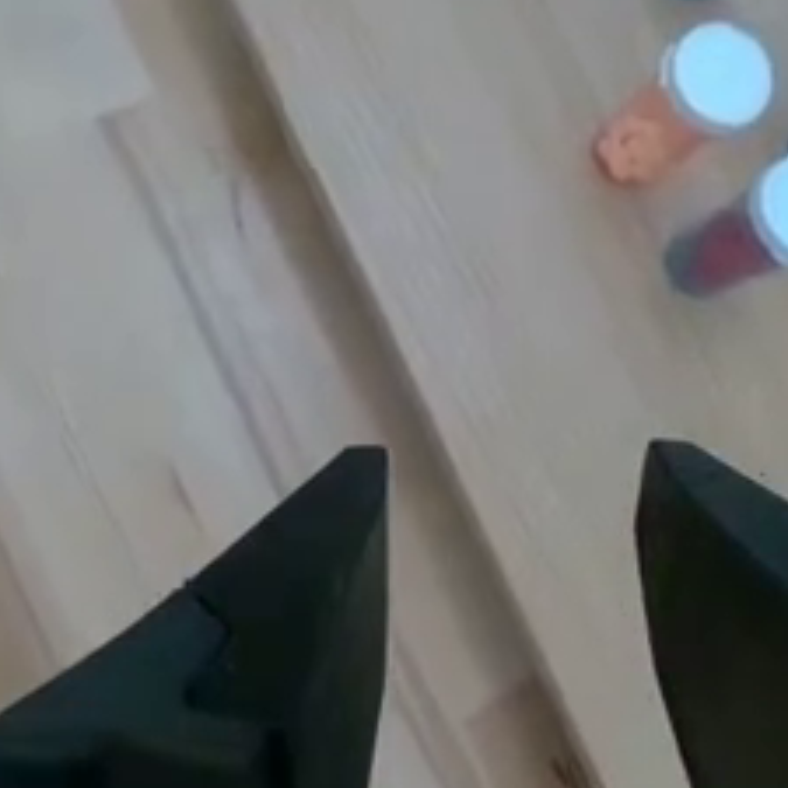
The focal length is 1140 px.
**Question:** Poking the white cap @ (x=719, y=78) so it moves toward the image's vertical centre line: right or left side?
**Answer:** right

**Question:** From the point of view of a person staring straight into this camera, is the white cap @ (x=719, y=78) toward their right or left?
**Answer:** left

